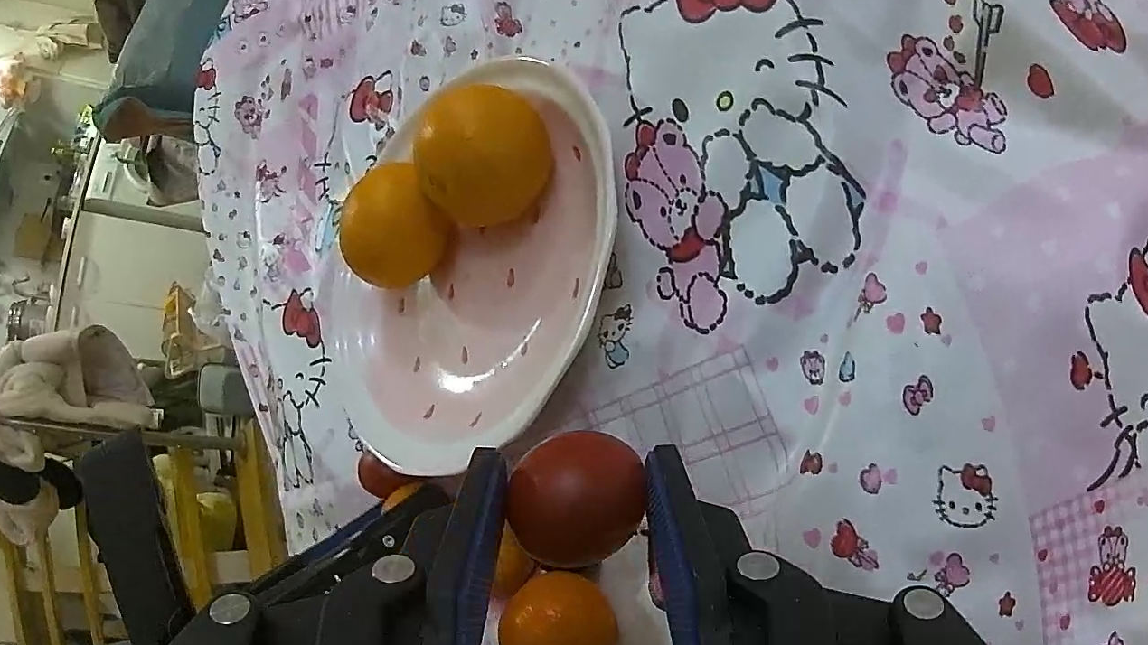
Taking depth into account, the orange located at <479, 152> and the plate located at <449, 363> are eleven centimetres apart.
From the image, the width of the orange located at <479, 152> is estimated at six centimetres.
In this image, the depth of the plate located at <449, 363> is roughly twenty-seven centimetres.
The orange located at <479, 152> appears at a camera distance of twenty-one centimetres.
